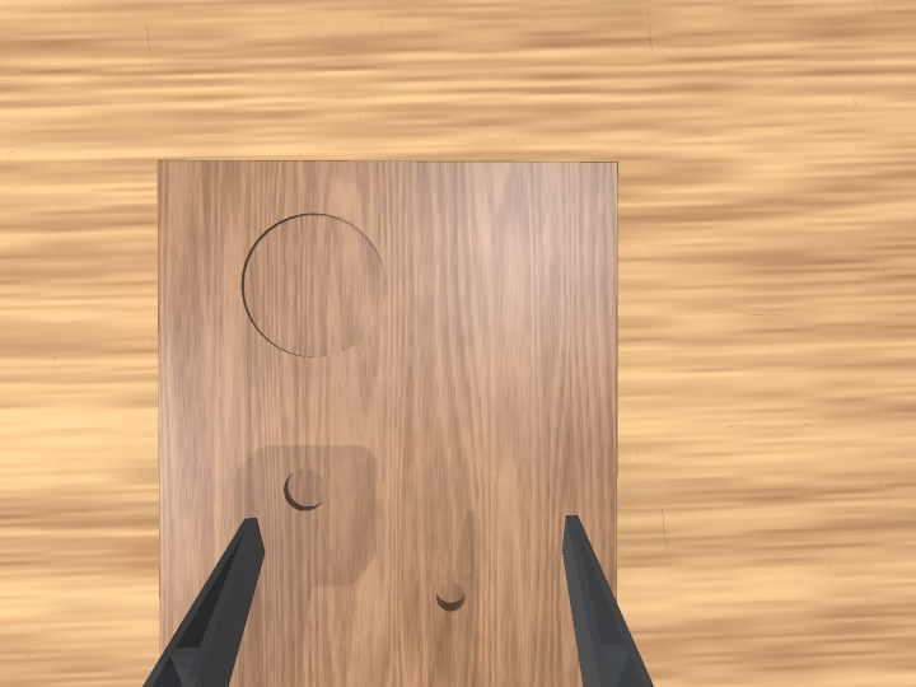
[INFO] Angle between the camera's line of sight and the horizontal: 89°
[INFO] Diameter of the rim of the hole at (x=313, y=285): 0.05 meters
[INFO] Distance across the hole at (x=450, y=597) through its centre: 0.01 meters
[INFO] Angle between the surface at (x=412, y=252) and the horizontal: 0°
